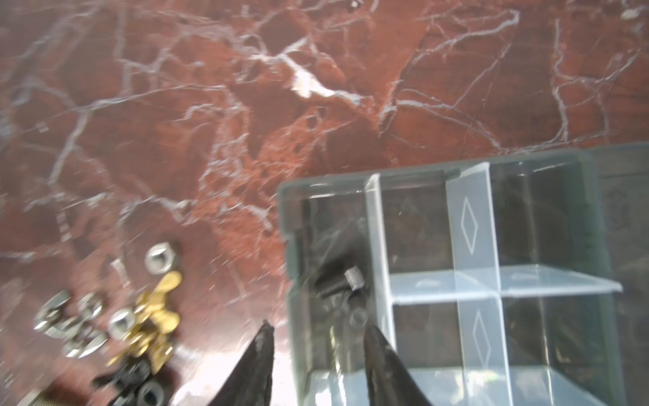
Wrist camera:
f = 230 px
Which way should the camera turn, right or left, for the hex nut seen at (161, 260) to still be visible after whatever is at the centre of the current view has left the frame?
left
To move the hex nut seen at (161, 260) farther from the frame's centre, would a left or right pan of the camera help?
right
